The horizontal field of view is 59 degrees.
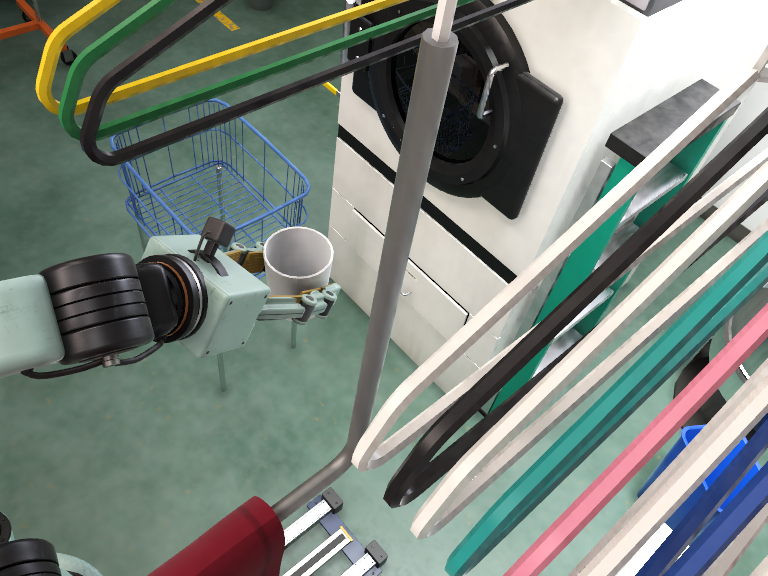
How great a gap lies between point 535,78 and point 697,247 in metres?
1.429

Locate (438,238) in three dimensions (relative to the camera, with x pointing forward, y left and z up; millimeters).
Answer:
(2190, -176, 160)

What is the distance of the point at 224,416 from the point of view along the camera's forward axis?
8.061 feet

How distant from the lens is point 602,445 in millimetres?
2577

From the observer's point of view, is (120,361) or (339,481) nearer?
(120,361)

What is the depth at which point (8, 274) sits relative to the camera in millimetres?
2724

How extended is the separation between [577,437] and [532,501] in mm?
57

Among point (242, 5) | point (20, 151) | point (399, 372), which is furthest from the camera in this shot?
point (242, 5)

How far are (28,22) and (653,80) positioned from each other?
3.308 metres

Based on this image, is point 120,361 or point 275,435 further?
point 275,435

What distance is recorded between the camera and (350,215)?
2.546 metres

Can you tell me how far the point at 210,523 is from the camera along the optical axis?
221.5 centimetres

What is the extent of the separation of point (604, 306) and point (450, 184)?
80.3 cm

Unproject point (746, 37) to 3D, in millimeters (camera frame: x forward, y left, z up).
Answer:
(1881, -1007, 696)

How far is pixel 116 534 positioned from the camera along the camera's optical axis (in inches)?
84.94

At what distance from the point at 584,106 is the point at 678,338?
140.9 cm

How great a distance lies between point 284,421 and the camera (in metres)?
2.474

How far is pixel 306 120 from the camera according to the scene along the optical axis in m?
3.564

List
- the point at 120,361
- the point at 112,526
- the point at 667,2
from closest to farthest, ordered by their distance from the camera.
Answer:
1. the point at 120,361
2. the point at 667,2
3. the point at 112,526

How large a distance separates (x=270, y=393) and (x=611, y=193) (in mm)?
2372

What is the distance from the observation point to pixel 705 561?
8.13 inches

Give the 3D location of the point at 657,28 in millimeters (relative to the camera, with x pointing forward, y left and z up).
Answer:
(1415, -571, 542)

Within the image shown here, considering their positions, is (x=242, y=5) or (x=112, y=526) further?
(x=242, y=5)
